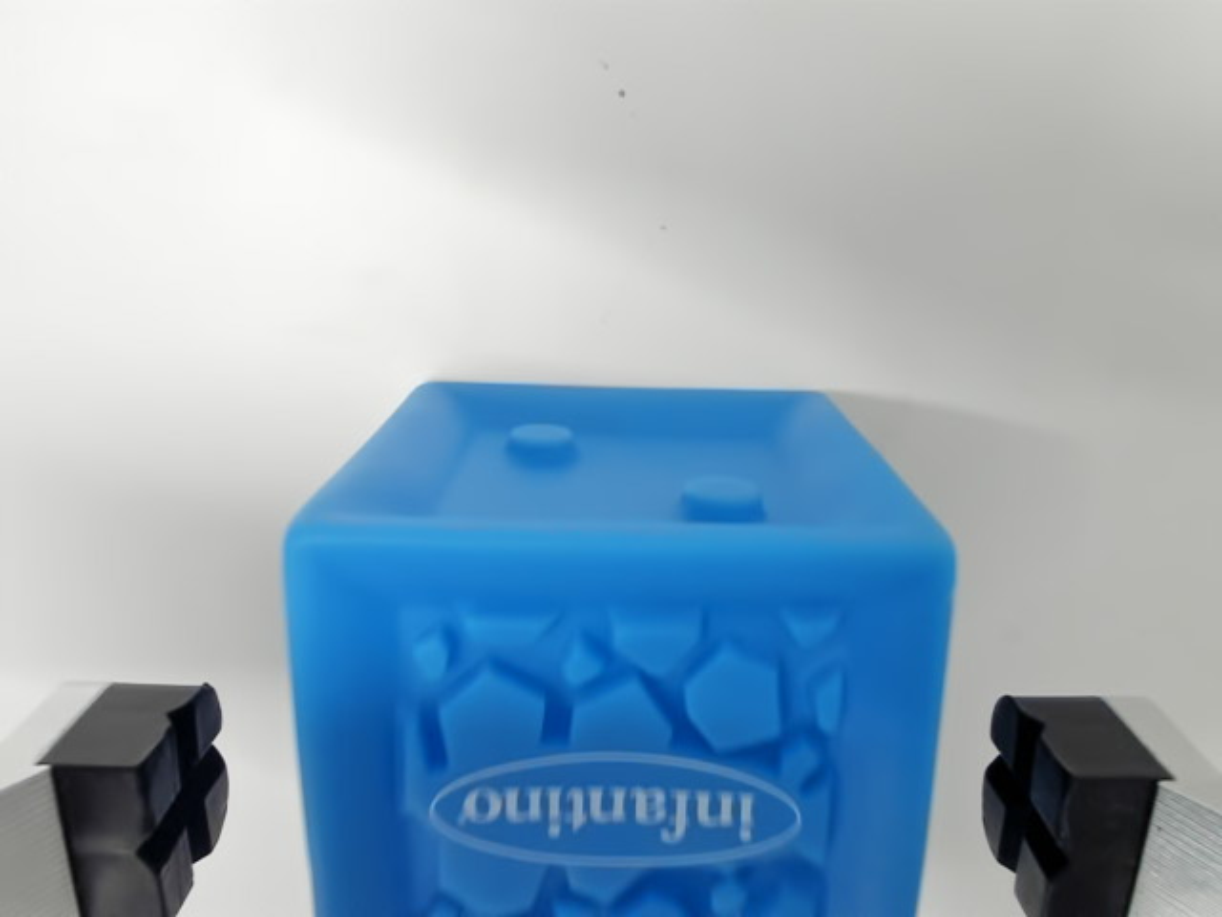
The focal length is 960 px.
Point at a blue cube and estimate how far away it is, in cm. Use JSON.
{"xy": [617, 635], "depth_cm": 8.2}
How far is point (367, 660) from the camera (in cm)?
8.2
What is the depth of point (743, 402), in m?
0.124
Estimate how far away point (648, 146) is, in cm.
11.9
